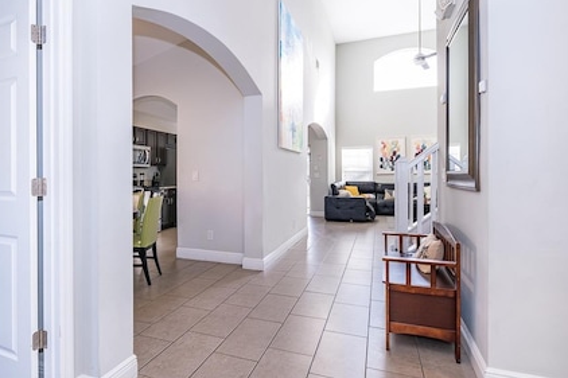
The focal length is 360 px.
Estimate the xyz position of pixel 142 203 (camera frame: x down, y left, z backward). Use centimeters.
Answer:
(18, 174, -416)

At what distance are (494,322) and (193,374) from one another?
1670 mm

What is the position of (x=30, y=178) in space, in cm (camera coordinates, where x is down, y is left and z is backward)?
(-5, 125, -159)

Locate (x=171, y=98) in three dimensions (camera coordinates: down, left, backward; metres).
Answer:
(-1.27, 1.59, -4.79)

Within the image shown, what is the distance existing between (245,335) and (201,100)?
3161 millimetres

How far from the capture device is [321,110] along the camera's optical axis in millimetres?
8543

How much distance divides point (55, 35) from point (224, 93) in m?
3.08

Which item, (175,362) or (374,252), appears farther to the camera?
(374,252)

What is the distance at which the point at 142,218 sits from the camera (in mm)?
3777

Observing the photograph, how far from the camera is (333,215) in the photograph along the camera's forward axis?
911 centimetres

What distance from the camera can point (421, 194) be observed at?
13.2ft

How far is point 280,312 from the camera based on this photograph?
3.11m

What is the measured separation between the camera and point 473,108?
94.7 inches

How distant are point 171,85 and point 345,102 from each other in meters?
7.39

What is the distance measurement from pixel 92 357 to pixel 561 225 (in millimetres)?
2455

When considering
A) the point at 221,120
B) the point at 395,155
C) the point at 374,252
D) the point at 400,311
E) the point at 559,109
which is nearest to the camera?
the point at 559,109

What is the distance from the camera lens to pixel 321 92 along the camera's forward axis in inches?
335

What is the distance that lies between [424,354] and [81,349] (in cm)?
209

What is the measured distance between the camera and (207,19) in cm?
278

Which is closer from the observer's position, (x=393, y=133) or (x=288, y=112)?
(x=288, y=112)

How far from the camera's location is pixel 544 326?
6.86ft

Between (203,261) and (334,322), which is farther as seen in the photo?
(203,261)

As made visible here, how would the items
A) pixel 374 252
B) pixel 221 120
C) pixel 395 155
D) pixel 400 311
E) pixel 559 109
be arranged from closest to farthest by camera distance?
pixel 559 109 → pixel 400 311 → pixel 221 120 → pixel 374 252 → pixel 395 155
